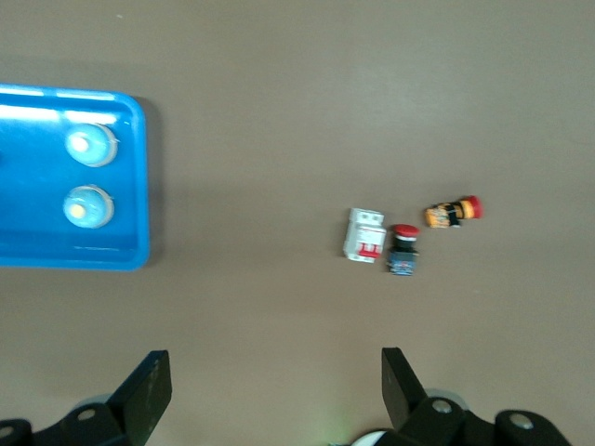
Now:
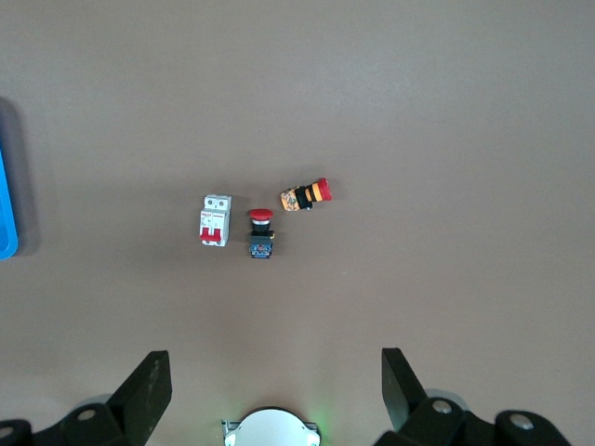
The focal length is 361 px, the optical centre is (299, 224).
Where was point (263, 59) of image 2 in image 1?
[425, 75]
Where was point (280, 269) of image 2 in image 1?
[413, 286]
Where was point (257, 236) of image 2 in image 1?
[400, 252]
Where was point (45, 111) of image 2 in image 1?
[192, 114]
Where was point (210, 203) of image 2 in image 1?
[364, 217]
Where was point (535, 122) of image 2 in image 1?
out of view
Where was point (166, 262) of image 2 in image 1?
[298, 276]
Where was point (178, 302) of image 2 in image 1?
[304, 318]
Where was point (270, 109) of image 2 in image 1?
[424, 124]
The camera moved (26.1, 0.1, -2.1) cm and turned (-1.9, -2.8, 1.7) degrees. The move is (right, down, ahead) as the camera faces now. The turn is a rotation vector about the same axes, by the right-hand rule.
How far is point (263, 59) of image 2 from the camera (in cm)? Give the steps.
Same point in image 1: (425, 75)
Lens distortion: small
With the camera's turn undone = (425, 75) rotated by (1.9, 2.8, -1.7) degrees = (442, 54)
Parallax in x = 442 - 263 = 179 px
Pixels from centre = 442 - 299 = 143 px
Depth = (focal length * move right - pixels from centre * move ahead) / parallax = (361 * 26.1 - 143 * (-2.1)) / 179 = (9422.1 - (-300.3)) / 179 = 9722.4 / 179 = 54.3 cm
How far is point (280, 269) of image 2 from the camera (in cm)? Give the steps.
Same point in image 1: (413, 286)
Lens distortion: small
With the camera's turn undone = (413, 286) rotated by (1.9, 2.8, -1.7) degrees = (434, 271)
Parallax in x = 434 - 280 = 154 px
Pixels from centre = 434 - 299 = 135 px
Depth = (focal length * move right - pixels from centre * move ahead) / parallax = (361 * 26.1 - 135 * (-2.1)) / 154 = (9422.1 - (-283.5)) / 154 = 9705.6 / 154 = 63.0 cm
